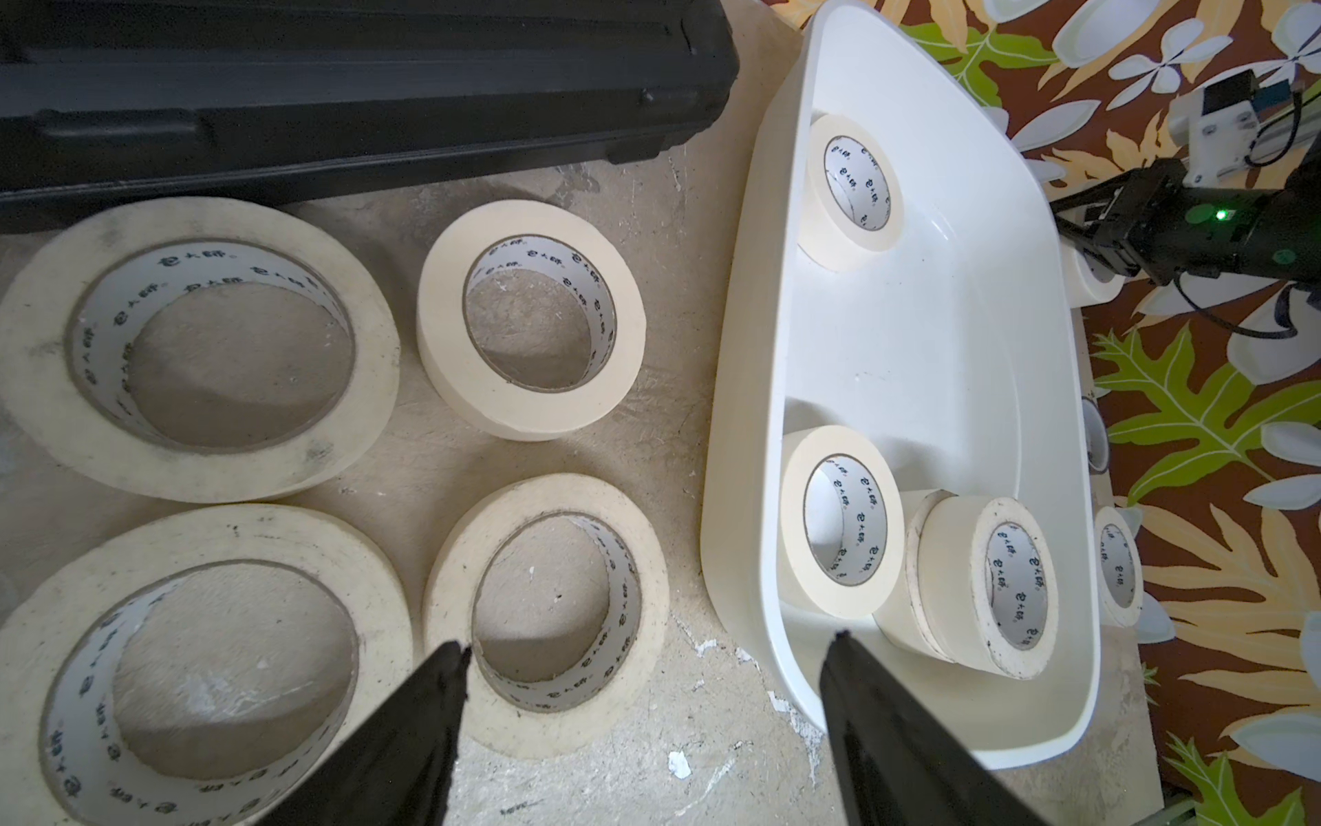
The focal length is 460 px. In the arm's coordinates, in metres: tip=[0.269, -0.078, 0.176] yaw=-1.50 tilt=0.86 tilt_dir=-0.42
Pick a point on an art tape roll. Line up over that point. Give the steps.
Art tape roll: pixel (506, 236)
Spot straight below the gripper: (500, 589)
Offset right in the picture ≈ -0.019 m
Offset up in the picture ≈ 0.163 m
Picture right, in the arm's axes = (cos(yaw), sin(yaw)) = (cos(-1.50), sin(-1.50)) = (0.071, -0.997)
Picture up, in the arm's axes = (-sin(yaw), cos(yaw)) = (0.997, 0.071)
Move = offset right × picture right + offset up × picture up = -0.019 × (0.071, -0.997) + 0.163 × (0.997, 0.071) = (0.161, 0.031) m
Goal = tip + move = (0.269, -0.078) + (0.161, 0.031) = (0.430, -0.047) m
Distance to move = √(0.161² + 0.031²) = 0.164 m
Lined up before the move (within 0.02 m)? 0.164 ≥ 0.02, so no
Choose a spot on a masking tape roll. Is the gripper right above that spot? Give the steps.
Masking tape roll: pixel (534, 721)
Spot straight below the gripper: (500, 589)
Offset right in the picture ≈ 0.011 m
Offset up in the picture ≈ -0.047 m
Picture right, in the arm's axes = (cos(yaw), sin(yaw)) = (cos(-1.50), sin(-1.50)) = (0.071, -0.997)
Picture up, in the arm's axes = (-sin(yaw), cos(yaw)) = (0.997, 0.071)
Move = offset right × picture right + offset up × picture up = 0.011 × (0.071, -0.997) + (-0.047) × (0.997, 0.071) = (-0.046, -0.014) m
Goal = tip + move = (0.269, -0.078) + (-0.046, -0.014) = (0.223, -0.092) m
Distance to move = √((-0.046)² + (-0.014)²) = 0.048 m
Lined up (within 0.02 m)? 0.048 ≥ 0.02, so no
